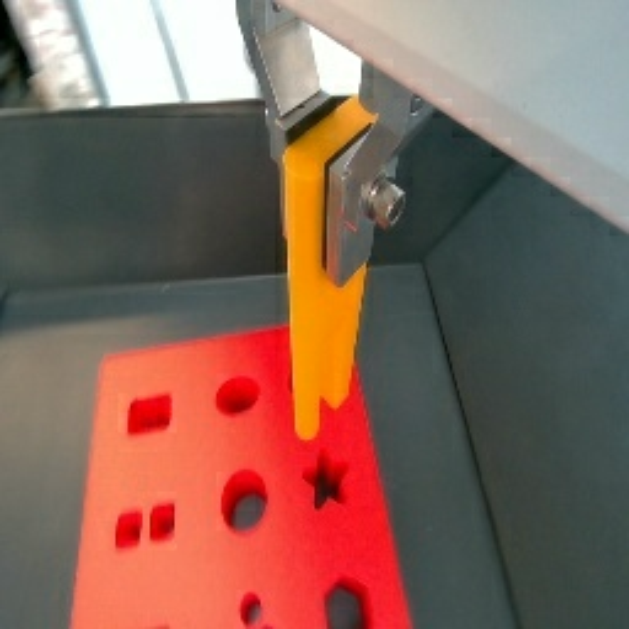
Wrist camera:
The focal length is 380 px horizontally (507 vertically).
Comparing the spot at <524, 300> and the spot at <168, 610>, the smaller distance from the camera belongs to the spot at <168, 610>.
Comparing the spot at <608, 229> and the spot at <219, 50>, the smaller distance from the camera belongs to the spot at <608, 229>.
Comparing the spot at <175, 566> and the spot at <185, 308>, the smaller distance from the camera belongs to the spot at <175, 566>.
